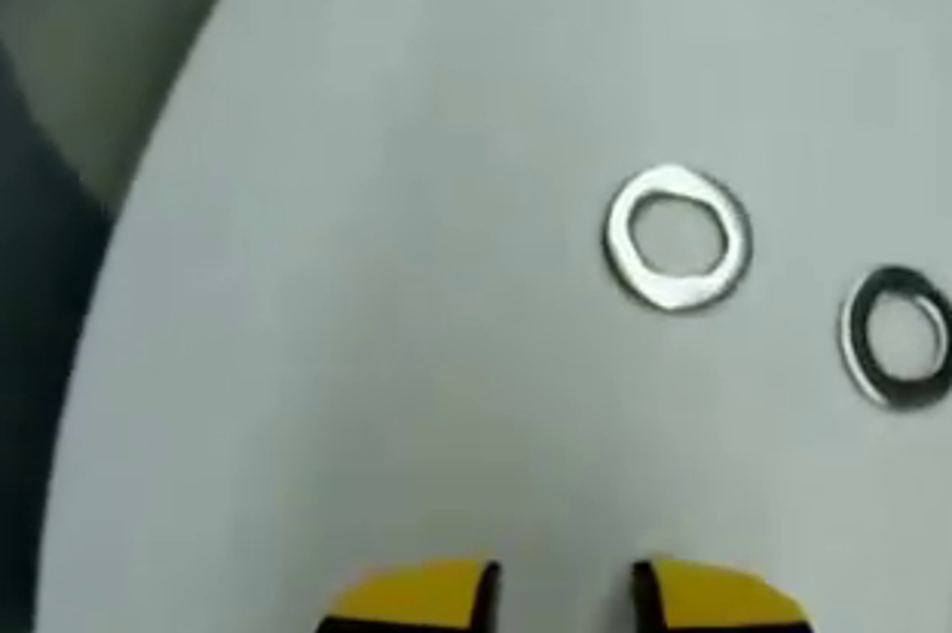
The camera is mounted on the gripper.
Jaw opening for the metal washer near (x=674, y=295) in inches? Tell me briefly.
Looks like 1.4 inches.
